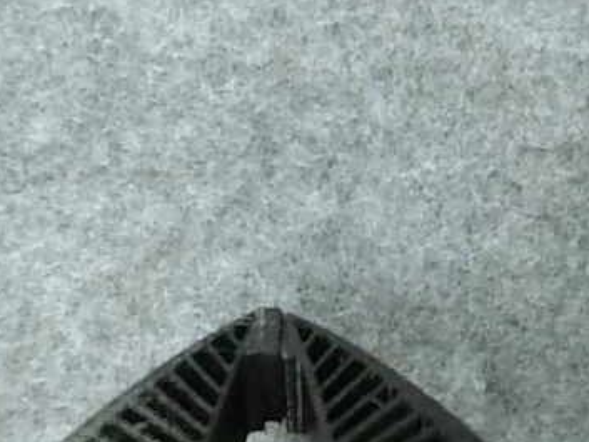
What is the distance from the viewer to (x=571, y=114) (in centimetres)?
13.6

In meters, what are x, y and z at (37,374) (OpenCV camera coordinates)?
(-0.046, 0.028, 0.139)

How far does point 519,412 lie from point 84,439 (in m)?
0.075

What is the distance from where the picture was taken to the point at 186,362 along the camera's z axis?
0.111m

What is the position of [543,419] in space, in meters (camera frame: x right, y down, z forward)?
(0.043, 0.034, 0.132)

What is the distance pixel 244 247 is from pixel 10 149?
4.8cm

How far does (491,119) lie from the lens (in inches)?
5.40

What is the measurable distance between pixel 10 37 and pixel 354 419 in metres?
0.099

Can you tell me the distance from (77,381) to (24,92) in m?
0.055

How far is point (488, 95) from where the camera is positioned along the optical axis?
13.8cm

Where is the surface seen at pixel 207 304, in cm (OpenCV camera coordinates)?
(-1.6, 1.5, 13.8)

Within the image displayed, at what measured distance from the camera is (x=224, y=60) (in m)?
0.142

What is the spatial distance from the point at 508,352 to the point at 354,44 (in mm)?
62

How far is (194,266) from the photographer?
0.456 feet

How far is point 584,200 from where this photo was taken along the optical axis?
13.5 cm

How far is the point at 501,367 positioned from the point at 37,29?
0.106 m

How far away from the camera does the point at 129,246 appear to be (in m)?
0.140

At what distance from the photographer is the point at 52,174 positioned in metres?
0.143
